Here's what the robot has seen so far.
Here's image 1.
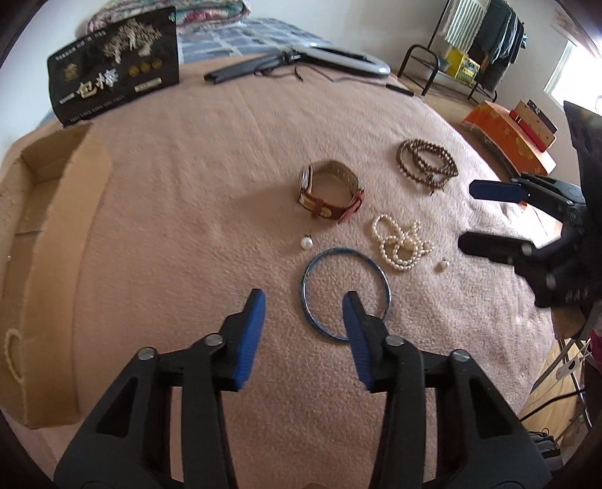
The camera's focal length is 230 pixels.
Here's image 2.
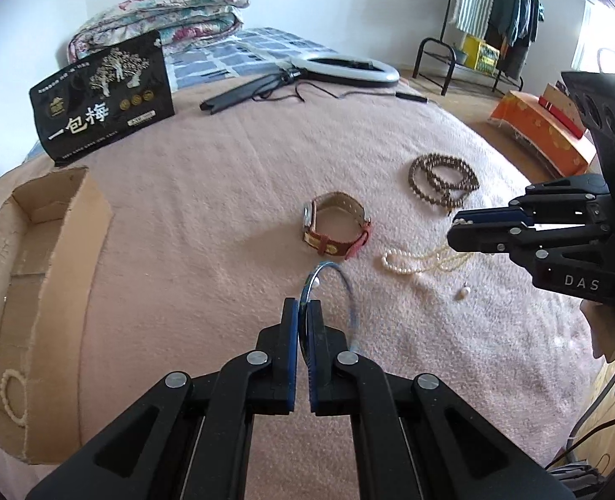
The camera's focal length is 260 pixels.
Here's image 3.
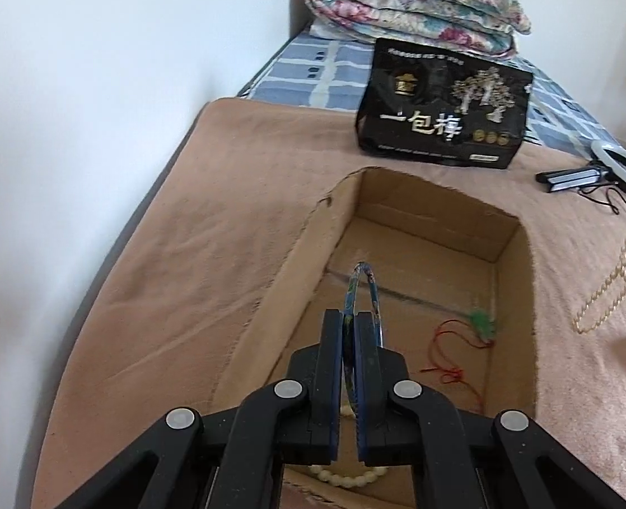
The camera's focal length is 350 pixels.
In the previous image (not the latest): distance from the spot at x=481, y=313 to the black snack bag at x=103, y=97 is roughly 0.53m
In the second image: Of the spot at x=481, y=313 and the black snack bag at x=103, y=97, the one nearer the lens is the spot at x=481, y=313.
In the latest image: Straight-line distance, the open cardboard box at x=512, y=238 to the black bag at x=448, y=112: 0.20m.
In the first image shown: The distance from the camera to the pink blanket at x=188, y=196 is 0.18m.
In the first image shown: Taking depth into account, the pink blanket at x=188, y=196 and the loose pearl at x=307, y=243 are 0.11m apart.
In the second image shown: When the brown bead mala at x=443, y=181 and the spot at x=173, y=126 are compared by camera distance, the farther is the spot at x=173, y=126.
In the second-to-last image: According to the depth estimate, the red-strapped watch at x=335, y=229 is 0.22m from the camera.
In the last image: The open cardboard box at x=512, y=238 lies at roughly 0.28m from the camera.
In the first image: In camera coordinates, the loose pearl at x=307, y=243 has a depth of 0.17m.
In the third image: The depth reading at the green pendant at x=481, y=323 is 0.26m.
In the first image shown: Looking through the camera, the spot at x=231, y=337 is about 0.08m away.
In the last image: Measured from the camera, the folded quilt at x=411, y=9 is 0.82m away.
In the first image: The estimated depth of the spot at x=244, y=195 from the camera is 0.19m.
